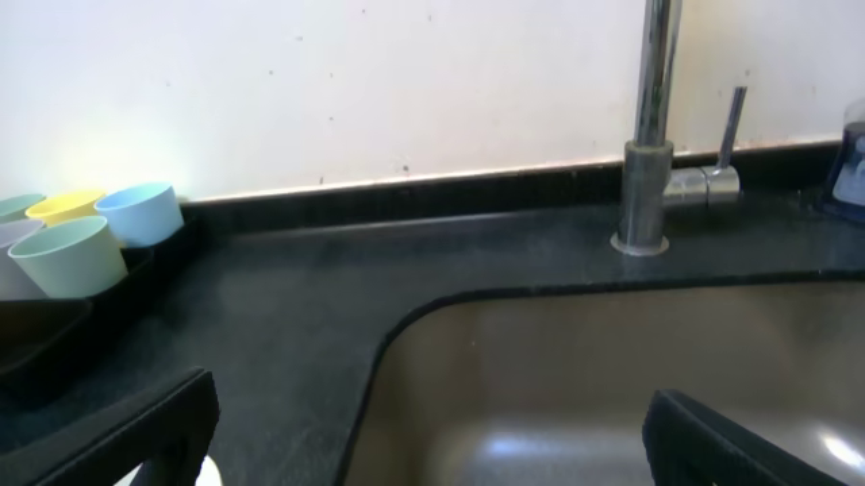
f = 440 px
To push the faucet toward the gripper, which side of it should your hand go on, right or left, as seen from the camera?
=> Right.
Suppose you stand behind the camera facing the same way. Which shoulder, right or left, is the faucet closer to?
=> Right.
If you covered the half of the photo that does show the green cup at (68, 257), which half would stay visible, right or left?
=> Right.
Does hugging the right side of the frame give less or more clearance from the green cup than hugging the left side?
=> More.
